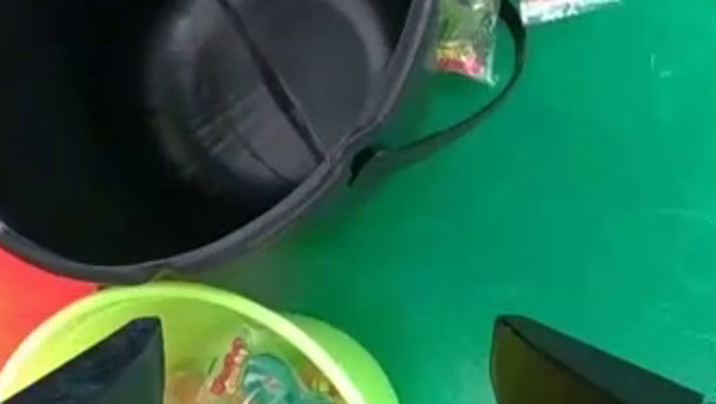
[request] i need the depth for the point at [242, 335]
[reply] 11.6in
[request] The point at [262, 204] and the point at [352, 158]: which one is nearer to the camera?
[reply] The point at [352, 158]
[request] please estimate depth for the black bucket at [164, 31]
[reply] 12.9in
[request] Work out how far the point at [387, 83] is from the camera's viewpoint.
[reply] 7.0in
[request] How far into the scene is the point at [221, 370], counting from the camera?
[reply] 11.6in
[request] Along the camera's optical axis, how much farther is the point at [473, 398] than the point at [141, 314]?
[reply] 2.8in
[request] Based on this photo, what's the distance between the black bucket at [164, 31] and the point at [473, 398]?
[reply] 8.5in
